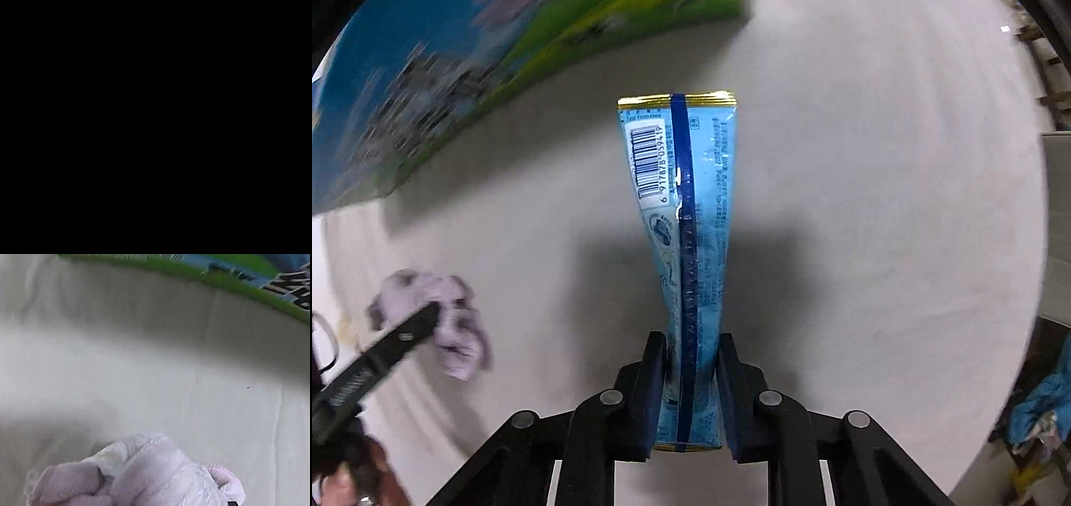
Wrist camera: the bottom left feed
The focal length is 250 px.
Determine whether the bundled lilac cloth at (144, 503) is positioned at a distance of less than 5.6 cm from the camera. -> nope
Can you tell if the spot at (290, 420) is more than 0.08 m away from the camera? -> yep
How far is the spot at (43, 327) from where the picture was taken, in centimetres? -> Roughly 13.9 cm from the viewpoint.
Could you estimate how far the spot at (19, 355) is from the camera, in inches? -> Somewhere near 5.3 in.
